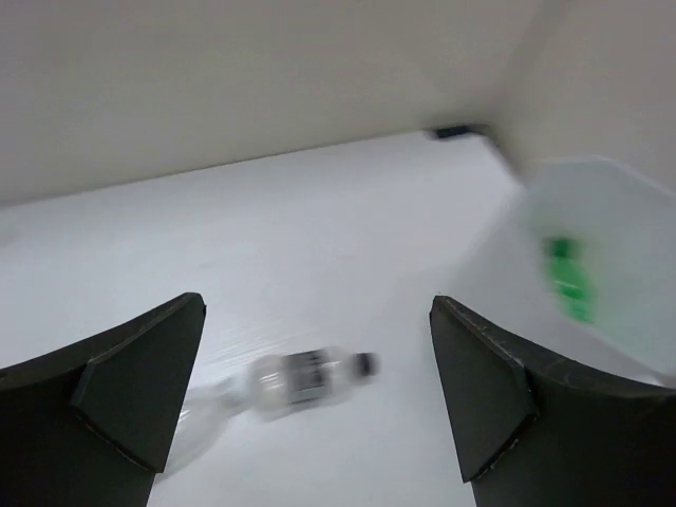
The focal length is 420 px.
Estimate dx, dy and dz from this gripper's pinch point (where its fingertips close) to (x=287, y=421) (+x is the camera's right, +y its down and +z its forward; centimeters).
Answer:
(-4.6, 18.5, 35.8)

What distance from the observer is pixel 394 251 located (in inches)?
26.05

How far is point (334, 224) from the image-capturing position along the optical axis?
0.664 metres

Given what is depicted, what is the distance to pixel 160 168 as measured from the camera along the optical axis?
64.5cm

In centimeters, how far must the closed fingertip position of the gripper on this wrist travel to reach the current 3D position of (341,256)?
49.1

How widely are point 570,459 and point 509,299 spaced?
1.286 ft

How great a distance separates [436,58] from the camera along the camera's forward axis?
664 mm

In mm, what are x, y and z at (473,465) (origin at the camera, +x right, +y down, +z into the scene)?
(36, 53, 104)

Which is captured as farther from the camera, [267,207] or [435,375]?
[267,207]

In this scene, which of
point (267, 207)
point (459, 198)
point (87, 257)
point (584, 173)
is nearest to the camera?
point (584, 173)

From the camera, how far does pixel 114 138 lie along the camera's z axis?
567 mm

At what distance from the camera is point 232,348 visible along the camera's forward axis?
53.9cm

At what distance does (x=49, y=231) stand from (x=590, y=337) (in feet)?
2.129

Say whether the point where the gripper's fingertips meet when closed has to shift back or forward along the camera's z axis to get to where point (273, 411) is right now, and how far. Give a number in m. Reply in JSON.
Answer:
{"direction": "forward", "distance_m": 0.361}

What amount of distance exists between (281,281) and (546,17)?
608 millimetres

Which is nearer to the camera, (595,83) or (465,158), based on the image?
(595,83)

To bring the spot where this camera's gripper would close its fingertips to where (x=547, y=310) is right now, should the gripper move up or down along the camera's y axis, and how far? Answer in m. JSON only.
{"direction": "down", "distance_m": 0.029}

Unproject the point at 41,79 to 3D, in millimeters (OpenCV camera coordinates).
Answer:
(-322, -199, 459)

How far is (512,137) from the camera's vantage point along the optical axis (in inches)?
33.89

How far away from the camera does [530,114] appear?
0.806 m

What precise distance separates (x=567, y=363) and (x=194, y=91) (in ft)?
1.877

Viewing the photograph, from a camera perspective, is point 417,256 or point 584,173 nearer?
point 584,173

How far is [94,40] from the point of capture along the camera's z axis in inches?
17.49

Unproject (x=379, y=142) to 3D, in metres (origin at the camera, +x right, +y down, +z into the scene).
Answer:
(0.093, -0.215, 0.773)

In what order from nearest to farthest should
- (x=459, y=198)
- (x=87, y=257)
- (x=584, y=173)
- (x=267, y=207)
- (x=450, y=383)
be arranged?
(x=450, y=383)
(x=584, y=173)
(x=87, y=257)
(x=267, y=207)
(x=459, y=198)

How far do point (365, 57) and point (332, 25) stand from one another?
84mm

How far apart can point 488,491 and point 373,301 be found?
1.697 ft
